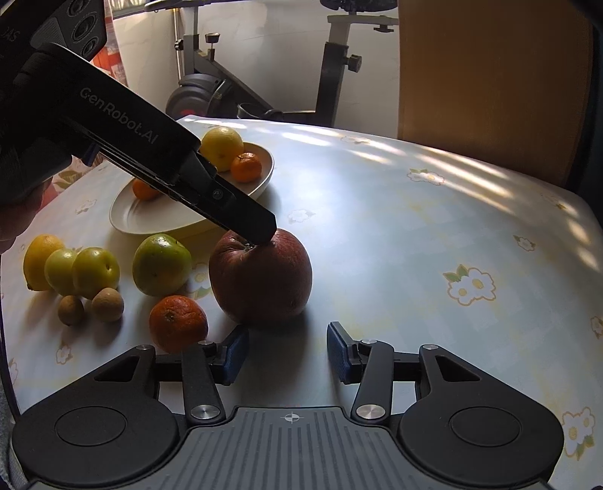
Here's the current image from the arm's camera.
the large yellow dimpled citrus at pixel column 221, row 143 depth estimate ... 30 cm
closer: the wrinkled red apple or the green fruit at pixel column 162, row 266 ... the wrinkled red apple
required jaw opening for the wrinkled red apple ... 6 cm
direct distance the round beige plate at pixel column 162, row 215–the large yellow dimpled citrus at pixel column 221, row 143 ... 11 cm
